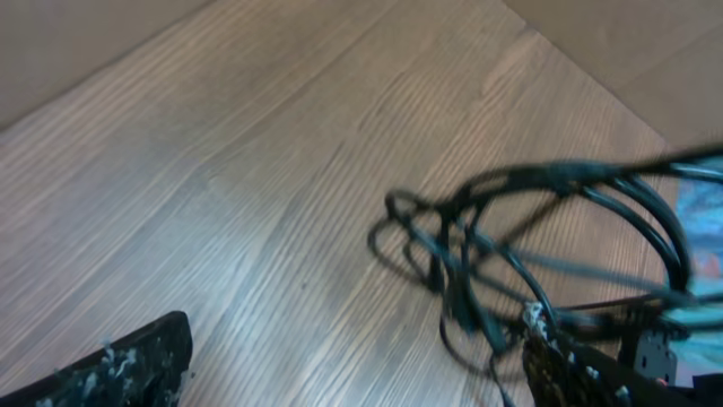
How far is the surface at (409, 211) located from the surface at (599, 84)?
Somewhere around 55.8 centimetres.
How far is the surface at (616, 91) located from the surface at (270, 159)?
Somewhere around 71.4 centimetres.
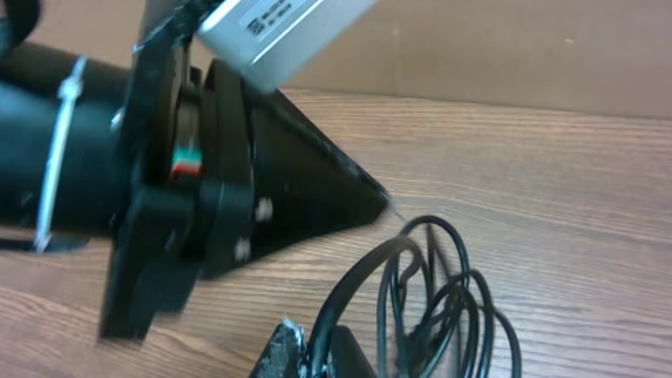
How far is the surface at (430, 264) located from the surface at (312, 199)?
Somewhere around 35.6 centimetres.
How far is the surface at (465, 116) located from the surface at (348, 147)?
Somewhere around 16.1 centimetres.
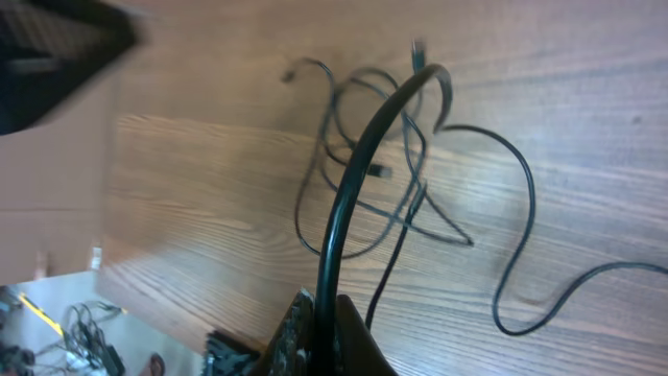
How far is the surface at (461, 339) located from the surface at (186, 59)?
Somewhere around 68.1 centimetres.
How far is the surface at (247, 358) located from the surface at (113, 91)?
Somewhere around 66.9 centimetres.
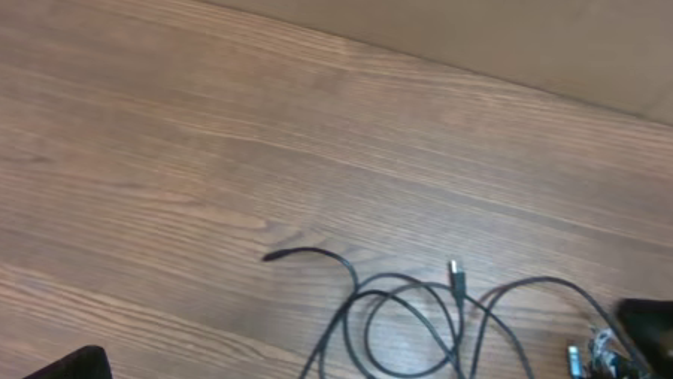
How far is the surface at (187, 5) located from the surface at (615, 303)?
Somewhere around 62.4 centimetres.
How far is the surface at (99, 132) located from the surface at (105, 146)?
Somewhere around 2.1 centimetres.
